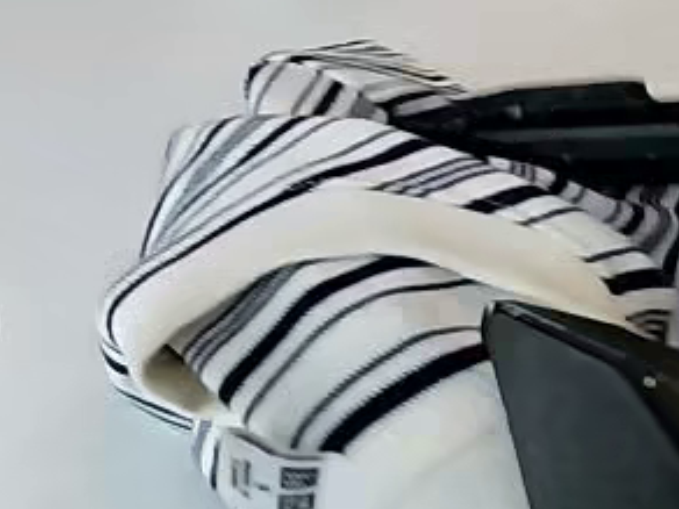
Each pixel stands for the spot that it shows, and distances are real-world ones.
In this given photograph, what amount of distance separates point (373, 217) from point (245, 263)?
0.03 m

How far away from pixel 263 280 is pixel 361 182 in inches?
1.01

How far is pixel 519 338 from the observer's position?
9.3 cm

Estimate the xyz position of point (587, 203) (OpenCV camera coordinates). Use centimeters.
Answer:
(5.3, -1.1, 16.0)

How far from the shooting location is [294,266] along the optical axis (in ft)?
0.42

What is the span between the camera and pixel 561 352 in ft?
0.27

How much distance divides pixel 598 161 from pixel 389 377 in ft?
0.25

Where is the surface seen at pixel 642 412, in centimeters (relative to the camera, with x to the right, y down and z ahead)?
(2.7, 1.5, 6.7)

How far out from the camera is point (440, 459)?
111mm

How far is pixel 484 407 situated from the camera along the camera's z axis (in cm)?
11.2

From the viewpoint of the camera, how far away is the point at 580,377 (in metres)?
0.08

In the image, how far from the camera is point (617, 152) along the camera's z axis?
0.16 m

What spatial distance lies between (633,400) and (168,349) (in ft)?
0.29

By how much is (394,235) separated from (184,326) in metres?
0.04

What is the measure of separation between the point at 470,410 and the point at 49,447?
103 millimetres

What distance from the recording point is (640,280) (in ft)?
0.42

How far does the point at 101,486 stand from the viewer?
155mm

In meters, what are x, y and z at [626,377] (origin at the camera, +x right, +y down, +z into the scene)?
(0.027, 0.012, 0.071)
